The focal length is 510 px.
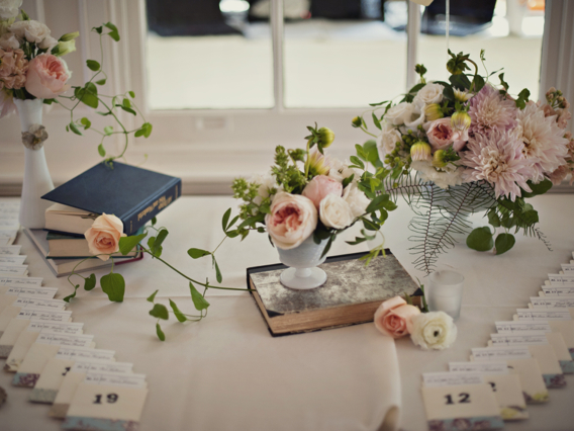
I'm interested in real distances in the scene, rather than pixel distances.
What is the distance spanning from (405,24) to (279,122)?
1.52 feet

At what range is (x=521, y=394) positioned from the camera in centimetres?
66

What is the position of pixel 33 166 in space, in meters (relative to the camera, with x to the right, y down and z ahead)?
(-0.54, -0.11, 1.10)

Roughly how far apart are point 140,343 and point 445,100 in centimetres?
65

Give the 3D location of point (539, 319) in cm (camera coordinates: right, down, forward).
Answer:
(40, 16, 81)

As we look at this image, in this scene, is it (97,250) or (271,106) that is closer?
(97,250)

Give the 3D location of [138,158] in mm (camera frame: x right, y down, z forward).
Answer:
(-445, -171, 1543)

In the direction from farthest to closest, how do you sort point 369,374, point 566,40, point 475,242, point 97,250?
point 566,40 → point 475,242 → point 97,250 → point 369,374

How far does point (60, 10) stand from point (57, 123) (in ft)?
1.03

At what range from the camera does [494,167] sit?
0.87 m

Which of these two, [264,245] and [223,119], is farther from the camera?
[223,119]

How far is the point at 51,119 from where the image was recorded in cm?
150

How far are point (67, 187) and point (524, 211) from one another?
35.7 inches

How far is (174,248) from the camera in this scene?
3.61 feet

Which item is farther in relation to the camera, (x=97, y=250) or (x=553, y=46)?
(x=553, y=46)

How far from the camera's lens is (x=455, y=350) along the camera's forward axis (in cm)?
75

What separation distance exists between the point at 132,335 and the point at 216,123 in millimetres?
897

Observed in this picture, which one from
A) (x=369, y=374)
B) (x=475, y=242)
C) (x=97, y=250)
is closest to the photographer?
(x=369, y=374)

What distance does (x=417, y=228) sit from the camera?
1163 millimetres

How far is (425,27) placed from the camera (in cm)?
150

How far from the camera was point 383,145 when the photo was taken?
1000 millimetres

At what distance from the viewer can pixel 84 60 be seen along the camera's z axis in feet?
4.74

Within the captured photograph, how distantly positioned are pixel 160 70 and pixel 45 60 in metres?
0.58
